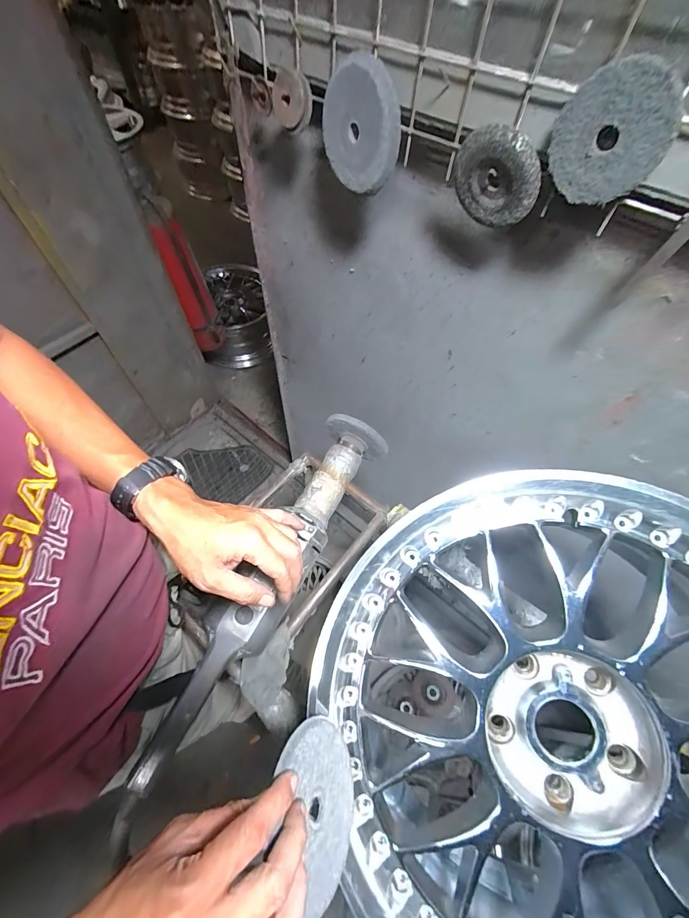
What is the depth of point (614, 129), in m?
0.284
